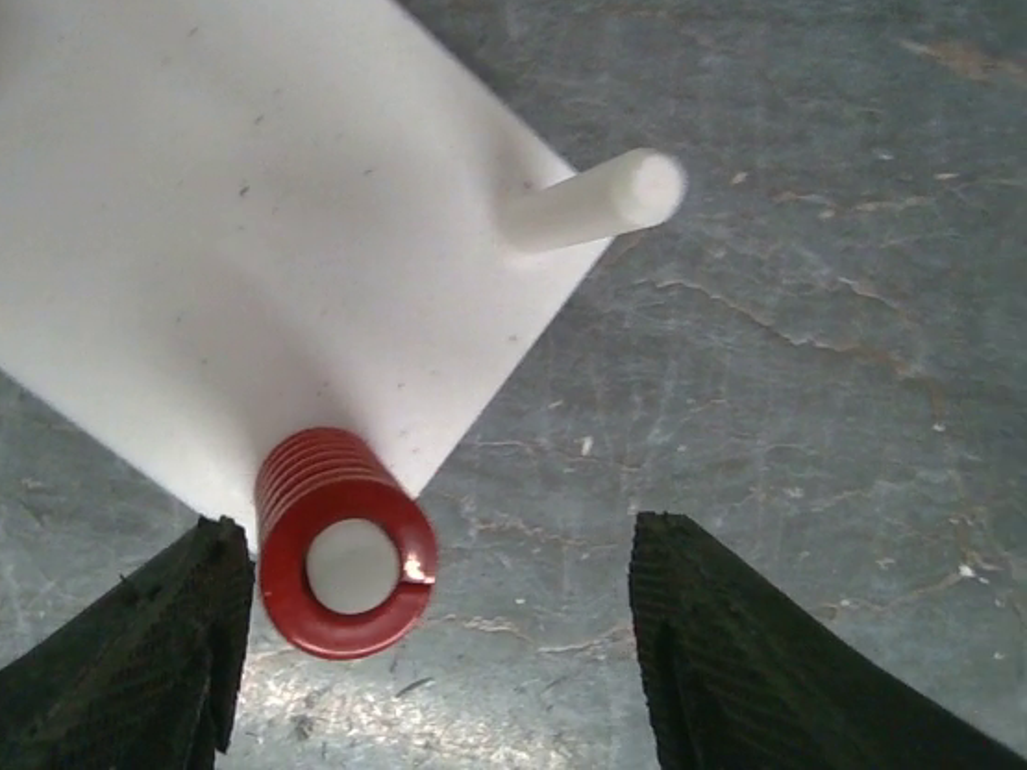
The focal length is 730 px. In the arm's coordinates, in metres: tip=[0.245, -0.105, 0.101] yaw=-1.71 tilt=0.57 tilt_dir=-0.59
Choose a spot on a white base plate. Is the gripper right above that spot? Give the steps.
White base plate: pixel (206, 215)
Going straight down, the gripper lands at: (410, 544)
Offset right in the image ≈ -0.036 m
Offset up in the image ≈ 0.065 m
Image right, in the arm's axes = (cos(yaw), sin(yaw)) = (cos(-1.71), sin(-1.71)) = (-0.139, -0.990)
Image up, in the arm's axes = (-sin(yaw), cos(yaw)) = (0.990, -0.139)
Move = offset right × image right + offset up × image up = -0.036 × (-0.139, -0.990) + 0.065 × (0.990, -0.139) = (0.069, 0.027) m
Goal = tip + move = (0.245, -0.105) + (0.069, 0.027) = (0.314, -0.078) m
Distance to move = √(0.069² + 0.027²) = 0.074 m
Lined up (within 0.02 m)? 0.074 ≥ 0.02, so no
